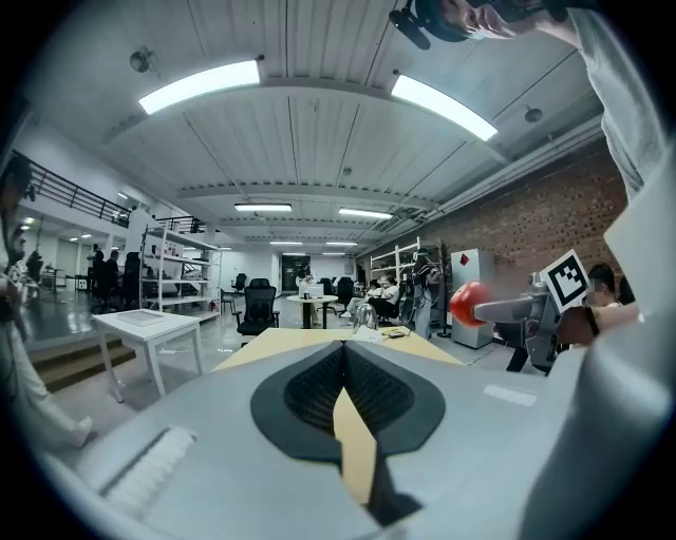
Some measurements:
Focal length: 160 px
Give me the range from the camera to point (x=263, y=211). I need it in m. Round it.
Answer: Close to 3.8 metres.
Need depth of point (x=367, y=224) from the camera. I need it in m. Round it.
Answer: The camera is 4.7 metres from point (x=367, y=224).
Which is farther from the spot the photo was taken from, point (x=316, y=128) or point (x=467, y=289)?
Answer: The more distant is point (x=316, y=128).
